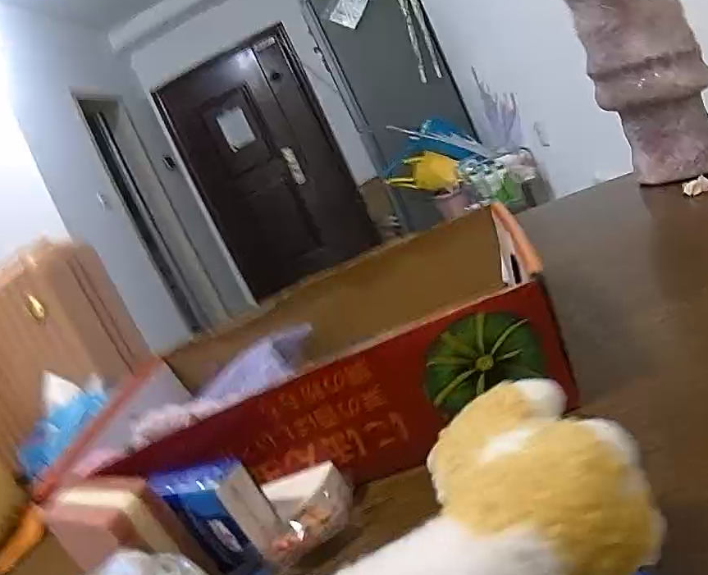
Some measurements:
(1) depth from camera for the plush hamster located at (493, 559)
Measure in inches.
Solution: About 5.5 in from the camera.
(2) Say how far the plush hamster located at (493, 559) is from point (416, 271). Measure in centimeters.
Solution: I'd say 36.3 cm.
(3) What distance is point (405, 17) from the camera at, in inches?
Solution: Somewhere near 116.4 in.
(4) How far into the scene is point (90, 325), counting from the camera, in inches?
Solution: I'd estimate 26.7 in.
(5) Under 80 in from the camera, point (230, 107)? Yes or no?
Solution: No.
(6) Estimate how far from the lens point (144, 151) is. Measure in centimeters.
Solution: Somewhere near 429.1 cm.
